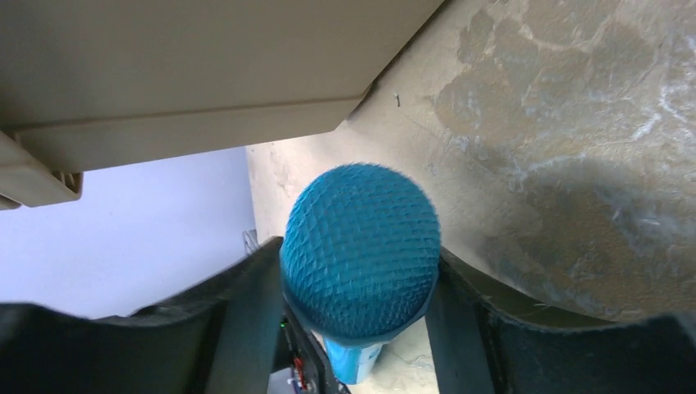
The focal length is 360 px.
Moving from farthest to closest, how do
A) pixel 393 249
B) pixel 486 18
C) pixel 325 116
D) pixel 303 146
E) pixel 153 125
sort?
pixel 303 146, pixel 325 116, pixel 153 125, pixel 486 18, pixel 393 249

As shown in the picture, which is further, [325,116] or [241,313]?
[325,116]

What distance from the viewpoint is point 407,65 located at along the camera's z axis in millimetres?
169

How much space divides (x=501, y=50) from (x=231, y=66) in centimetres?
9.4

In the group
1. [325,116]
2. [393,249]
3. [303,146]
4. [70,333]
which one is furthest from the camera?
[303,146]

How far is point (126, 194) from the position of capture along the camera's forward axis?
1.940 ft

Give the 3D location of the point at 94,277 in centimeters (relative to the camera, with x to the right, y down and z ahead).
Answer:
(-44.6, 13.0, 60.4)

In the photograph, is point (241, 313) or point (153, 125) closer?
point (241, 313)

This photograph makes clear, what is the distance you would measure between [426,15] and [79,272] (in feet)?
2.290

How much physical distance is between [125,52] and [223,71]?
3.2cm

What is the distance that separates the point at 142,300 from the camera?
2.144 feet

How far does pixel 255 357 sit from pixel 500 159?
106 millimetres

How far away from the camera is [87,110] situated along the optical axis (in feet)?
0.395

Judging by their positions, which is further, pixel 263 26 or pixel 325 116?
pixel 325 116

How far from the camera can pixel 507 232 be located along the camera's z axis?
13.4 centimetres

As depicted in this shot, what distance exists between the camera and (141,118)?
0.455 feet

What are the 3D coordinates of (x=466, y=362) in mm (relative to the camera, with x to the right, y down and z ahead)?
(27, 39, 87)

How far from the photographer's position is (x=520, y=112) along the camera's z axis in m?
0.120

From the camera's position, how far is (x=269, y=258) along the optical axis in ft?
0.387

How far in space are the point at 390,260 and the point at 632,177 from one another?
0.068m

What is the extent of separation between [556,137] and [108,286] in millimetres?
729

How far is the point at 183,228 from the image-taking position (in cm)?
65.1

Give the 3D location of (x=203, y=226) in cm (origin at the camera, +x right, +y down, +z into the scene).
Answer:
(-28.5, 4.5, 66.7)
